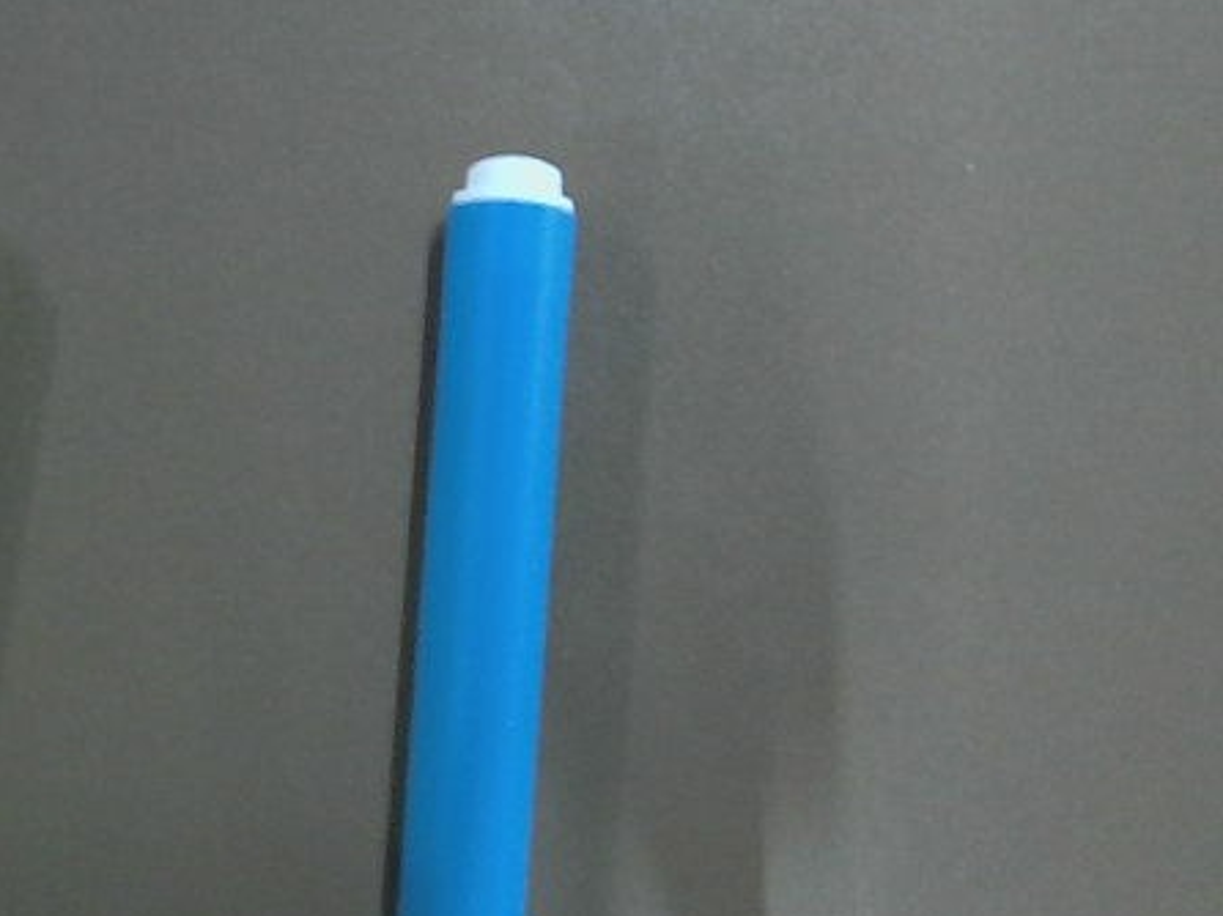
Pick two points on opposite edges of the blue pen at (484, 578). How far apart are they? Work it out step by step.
Actual span ≈ 1.5 cm
Edges: (423, 574), (546, 583)
Apparent span = √((546 − 423)² + (583 − 574)²) = 123 px
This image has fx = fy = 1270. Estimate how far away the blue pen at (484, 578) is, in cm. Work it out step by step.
Distance = focal length × actual span ÷ apparent span = 1270 × 1.5 ÷ 123 = 15.5 cm
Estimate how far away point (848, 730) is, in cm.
16.3
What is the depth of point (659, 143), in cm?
16.6
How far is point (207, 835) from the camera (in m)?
0.16
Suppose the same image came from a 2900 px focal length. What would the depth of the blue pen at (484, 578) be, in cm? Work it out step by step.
Distance = focal length × actual span ÷ apparent span = 2900 × 1.5 ÷ 123 = 35.4 cm
